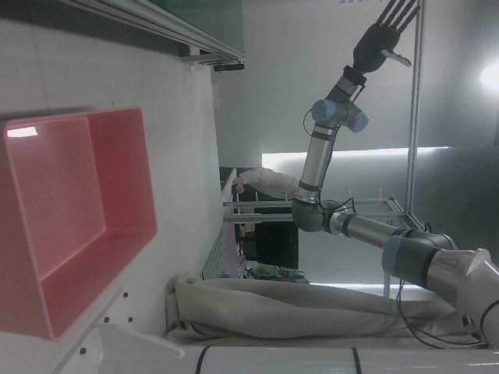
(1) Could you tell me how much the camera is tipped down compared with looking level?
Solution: 7°
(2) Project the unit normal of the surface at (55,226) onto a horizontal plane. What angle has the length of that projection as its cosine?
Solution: 89°
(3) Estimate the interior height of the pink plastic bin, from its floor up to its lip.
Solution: 9.6 cm
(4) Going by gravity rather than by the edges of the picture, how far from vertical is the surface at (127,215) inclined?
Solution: 1°
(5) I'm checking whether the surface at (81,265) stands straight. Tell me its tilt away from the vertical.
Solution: 3°
